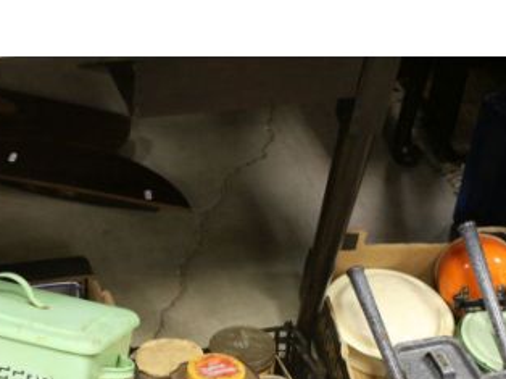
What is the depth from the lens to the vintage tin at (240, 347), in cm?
170.8
